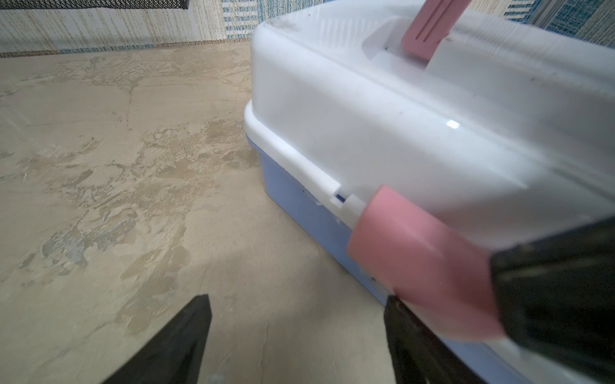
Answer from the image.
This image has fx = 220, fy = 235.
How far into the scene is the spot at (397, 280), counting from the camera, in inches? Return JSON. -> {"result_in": 2.8}
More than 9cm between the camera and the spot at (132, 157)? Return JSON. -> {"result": true}
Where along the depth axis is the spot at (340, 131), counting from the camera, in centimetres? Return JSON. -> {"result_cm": 9.3}
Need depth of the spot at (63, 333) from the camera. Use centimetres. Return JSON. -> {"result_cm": 13.9}
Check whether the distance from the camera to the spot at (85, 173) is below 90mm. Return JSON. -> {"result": false}
